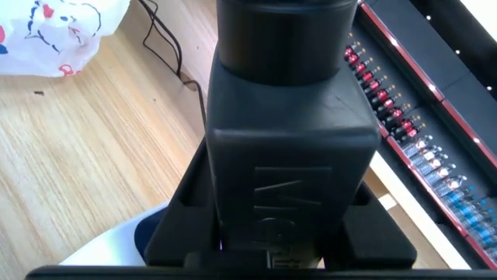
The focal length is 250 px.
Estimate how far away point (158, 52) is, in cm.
43.4
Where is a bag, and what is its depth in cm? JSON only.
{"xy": [52, 29], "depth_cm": 18.6}
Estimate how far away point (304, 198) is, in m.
0.064
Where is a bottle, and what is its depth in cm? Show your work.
Position in the image: (415, 147)
Edge pixels: (405, 153), (432, 137)
Size in the image = √((432 − 405)² + (153 − 137)²) = 31 px
Physical size ≈ 21.4 cm
Distance = focal length × physical size / size in the image = 250 × 21.4 / 31 = 172.6 cm
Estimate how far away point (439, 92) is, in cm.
159.4
